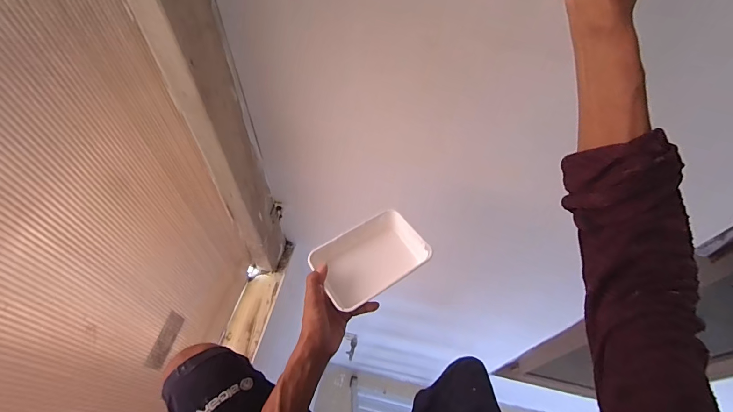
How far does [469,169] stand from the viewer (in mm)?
1802

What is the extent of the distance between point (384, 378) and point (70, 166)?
208.4 centimetres

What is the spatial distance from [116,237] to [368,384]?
2.033 meters

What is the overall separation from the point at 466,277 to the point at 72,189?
174.8cm

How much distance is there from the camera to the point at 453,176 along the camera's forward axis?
185.9 centimetres

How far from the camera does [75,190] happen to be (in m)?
0.418

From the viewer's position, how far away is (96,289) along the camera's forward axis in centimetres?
47.3

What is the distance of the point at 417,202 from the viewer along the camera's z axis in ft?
6.509

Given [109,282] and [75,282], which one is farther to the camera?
[109,282]

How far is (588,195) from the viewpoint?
313 millimetres

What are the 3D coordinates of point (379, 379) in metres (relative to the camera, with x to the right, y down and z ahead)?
(0.077, 1.042, 2.163)

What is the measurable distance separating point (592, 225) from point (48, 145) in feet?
1.779

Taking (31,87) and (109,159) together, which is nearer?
(31,87)

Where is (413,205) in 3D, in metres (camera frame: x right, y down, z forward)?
(0.257, -0.001, 1.974)

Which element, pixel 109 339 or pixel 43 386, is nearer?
pixel 43 386

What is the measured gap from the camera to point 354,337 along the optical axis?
67.40 inches

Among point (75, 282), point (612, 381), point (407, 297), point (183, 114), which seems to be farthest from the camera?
point (407, 297)

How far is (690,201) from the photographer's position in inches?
27.23

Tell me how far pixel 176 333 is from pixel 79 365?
0.737 feet

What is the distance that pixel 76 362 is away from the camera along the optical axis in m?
0.463

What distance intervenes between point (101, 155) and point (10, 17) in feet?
0.550

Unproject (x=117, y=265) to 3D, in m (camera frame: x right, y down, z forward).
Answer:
(-0.346, 0.082, 0.500)

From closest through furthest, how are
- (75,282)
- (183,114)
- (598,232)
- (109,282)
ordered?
(598,232) < (75,282) < (109,282) < (183,114)
